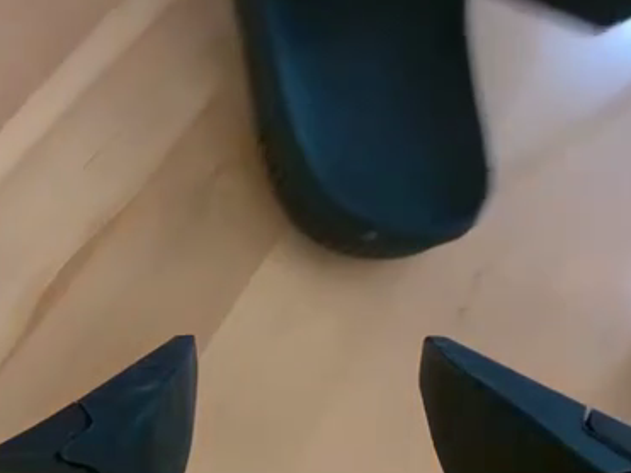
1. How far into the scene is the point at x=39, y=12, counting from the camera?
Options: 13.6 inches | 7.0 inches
7.0 inches
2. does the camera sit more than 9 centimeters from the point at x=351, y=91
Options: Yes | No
Yes
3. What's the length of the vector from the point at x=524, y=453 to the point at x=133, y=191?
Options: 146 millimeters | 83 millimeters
146 millimeters
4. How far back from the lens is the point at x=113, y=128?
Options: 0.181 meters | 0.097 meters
0.181 meters
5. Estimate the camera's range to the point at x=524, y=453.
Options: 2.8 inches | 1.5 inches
2.8 inches
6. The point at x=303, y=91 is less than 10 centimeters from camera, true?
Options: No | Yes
No
